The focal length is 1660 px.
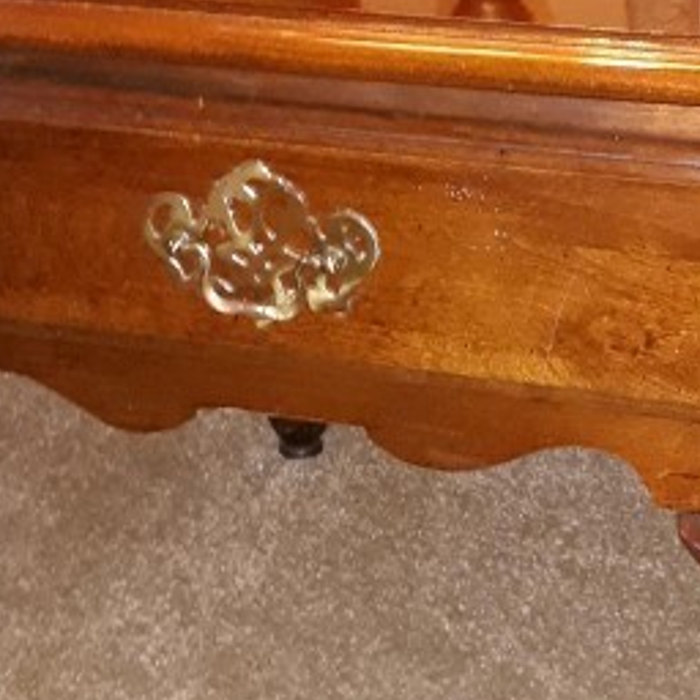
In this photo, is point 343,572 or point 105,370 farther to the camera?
point 343,572

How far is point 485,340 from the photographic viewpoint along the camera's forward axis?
2.21 ft

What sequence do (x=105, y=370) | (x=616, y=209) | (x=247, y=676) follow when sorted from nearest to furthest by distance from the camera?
(x=616, y=209) < (x=105, y=370) < (x=247, y=676)

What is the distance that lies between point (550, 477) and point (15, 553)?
1.50ft

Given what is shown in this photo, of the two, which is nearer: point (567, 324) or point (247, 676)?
point (567, 324)

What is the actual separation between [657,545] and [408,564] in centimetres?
21

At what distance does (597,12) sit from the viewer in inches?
24.0

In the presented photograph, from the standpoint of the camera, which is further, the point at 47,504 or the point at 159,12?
the point at 47,504

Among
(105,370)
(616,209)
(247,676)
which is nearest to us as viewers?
(616,209)

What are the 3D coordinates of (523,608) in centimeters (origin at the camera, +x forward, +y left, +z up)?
(129, -14, -20)

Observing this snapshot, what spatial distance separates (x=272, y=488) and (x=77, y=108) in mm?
795

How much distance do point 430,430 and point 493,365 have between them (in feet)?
0.17

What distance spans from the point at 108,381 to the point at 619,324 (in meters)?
0.24

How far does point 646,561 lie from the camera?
1.34 m

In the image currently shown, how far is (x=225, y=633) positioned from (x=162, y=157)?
0.67 m

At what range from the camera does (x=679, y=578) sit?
1.32m

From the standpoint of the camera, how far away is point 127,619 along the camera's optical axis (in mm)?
1295

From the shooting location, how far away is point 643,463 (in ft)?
2.23

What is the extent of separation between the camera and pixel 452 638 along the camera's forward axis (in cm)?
126

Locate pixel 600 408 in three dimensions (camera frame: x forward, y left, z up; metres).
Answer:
(0.68, -0.10, -0.02)

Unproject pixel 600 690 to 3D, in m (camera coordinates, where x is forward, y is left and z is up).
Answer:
(1.21, -0.18, -0.25)

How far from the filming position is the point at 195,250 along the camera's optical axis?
2.29 ft

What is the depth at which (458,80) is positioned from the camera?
0.60 metres
